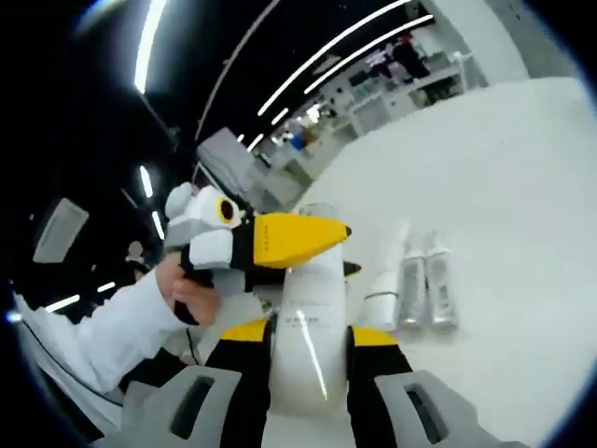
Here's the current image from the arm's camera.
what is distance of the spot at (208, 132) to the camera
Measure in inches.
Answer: around 147.2 in
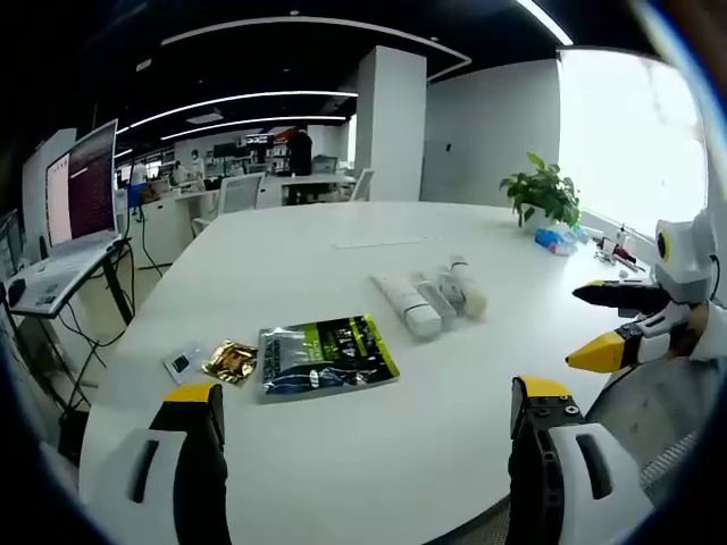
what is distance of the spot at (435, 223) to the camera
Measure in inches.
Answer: around 34.4 in
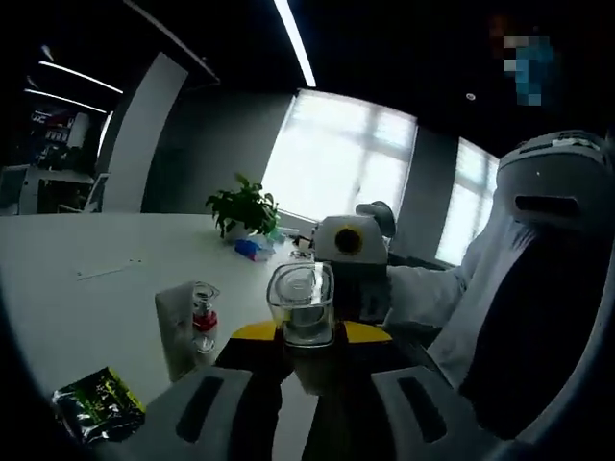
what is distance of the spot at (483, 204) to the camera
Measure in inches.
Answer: around 82.2 in
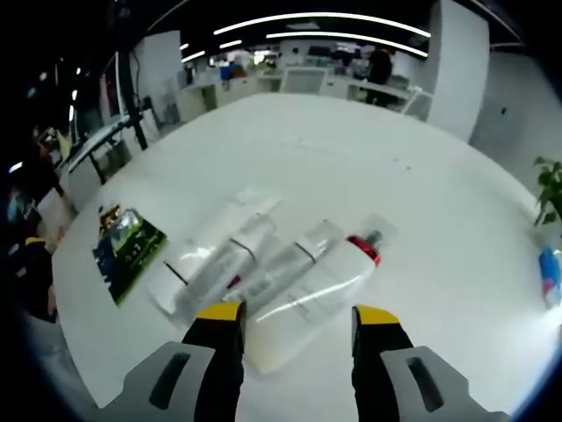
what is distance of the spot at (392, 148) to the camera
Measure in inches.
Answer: around 14.4 in
